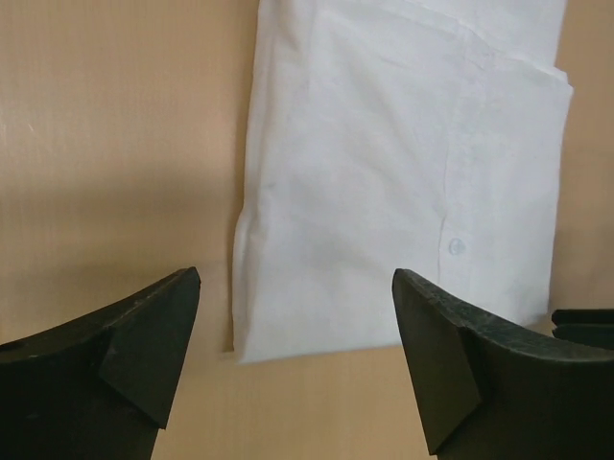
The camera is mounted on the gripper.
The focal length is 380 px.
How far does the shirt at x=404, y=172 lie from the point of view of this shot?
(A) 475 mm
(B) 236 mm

B

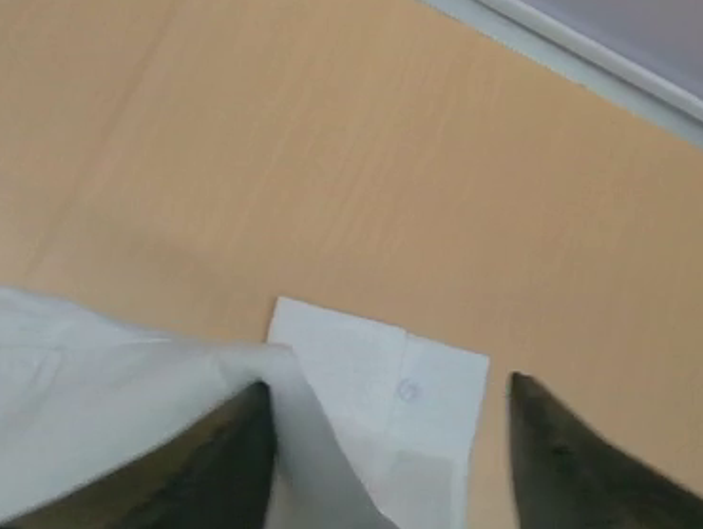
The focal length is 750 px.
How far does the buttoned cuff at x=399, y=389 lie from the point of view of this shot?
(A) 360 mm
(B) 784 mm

A

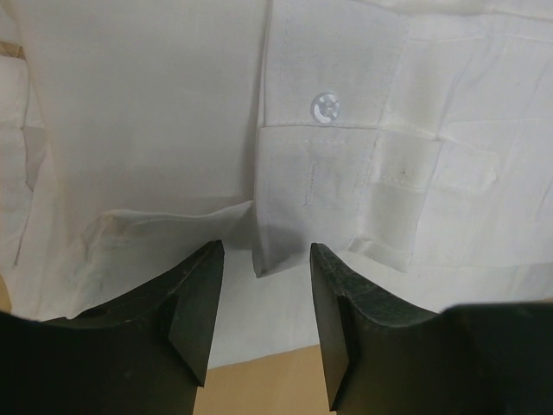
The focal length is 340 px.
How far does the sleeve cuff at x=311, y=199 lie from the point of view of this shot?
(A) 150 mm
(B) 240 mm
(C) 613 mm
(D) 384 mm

A

